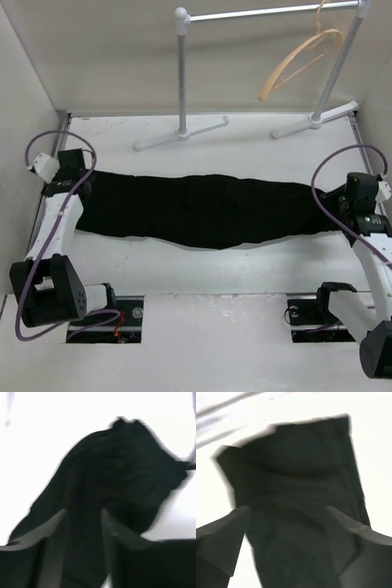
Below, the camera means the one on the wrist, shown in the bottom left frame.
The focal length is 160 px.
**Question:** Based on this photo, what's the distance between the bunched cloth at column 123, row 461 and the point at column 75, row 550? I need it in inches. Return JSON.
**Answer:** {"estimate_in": 6.8}

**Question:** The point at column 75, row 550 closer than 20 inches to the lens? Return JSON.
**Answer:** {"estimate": true}

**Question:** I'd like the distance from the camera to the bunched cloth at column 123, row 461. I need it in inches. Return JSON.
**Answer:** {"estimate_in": 9.6}

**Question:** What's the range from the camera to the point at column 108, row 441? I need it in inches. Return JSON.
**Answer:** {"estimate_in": 9.9}

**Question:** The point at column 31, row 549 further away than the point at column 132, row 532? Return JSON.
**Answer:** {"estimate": false}

